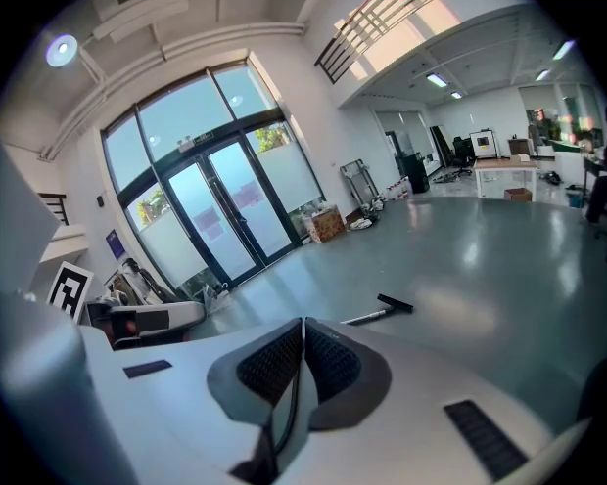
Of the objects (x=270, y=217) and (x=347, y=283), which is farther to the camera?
(x=270, y=217)

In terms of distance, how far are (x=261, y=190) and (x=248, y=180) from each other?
0.983ft

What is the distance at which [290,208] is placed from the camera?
110.74 inches

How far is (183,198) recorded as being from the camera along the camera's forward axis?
2.079m

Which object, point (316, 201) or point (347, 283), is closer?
point (347, 283)

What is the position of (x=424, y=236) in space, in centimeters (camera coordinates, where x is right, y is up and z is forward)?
(136.2, 7.9, 140.1)

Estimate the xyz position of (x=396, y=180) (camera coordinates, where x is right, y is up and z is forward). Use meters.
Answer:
(2.380, 1.617, 3.315)

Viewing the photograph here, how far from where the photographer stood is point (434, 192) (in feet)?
9.268

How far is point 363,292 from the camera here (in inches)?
46.79

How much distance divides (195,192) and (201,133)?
1070 mm

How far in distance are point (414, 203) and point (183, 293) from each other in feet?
15.051

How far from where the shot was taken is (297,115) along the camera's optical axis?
2277 mm

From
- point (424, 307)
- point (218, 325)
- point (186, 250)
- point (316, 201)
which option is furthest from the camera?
point (316, 201)

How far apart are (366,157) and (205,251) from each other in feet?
12.445

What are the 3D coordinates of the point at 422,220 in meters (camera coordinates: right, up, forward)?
(1.614, 0.309, 1.690)

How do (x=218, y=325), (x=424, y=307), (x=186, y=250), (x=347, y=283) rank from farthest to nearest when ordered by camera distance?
(x=186, y=250) → (x=218, y=325) → (x=347, y=283) → (x=424, y=307)

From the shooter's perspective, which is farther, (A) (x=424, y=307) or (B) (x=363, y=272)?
(B) (x=363, y=272)

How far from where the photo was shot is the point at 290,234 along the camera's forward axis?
2856 mm

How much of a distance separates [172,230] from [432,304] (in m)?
3.450

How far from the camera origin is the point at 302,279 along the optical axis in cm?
186.9

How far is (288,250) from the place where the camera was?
2.916 meters

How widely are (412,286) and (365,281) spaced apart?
16.61 inches

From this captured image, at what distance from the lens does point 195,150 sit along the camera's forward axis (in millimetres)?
1982
